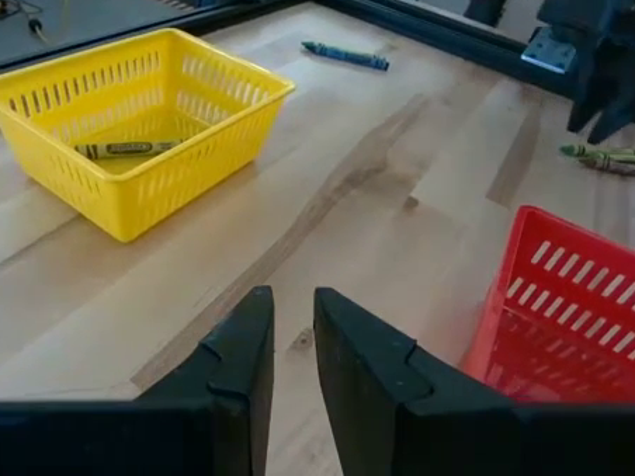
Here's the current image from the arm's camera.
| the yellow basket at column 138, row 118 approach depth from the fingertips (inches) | 9.4 |
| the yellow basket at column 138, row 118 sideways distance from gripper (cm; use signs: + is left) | 9.5 |
